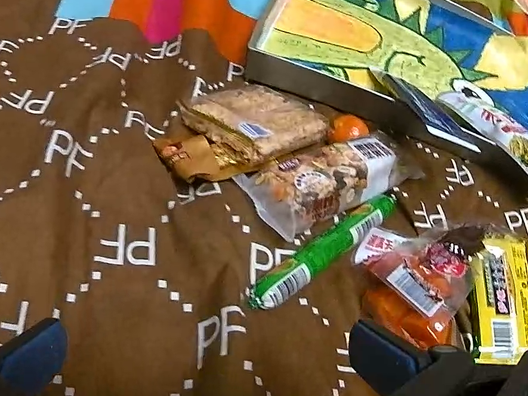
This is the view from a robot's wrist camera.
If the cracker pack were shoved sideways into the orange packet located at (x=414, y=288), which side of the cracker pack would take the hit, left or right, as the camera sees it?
Right
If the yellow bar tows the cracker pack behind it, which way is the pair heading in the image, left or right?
Right
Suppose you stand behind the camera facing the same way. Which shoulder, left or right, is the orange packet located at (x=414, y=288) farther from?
Left
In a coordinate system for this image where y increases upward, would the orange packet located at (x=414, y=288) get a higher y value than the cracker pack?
No
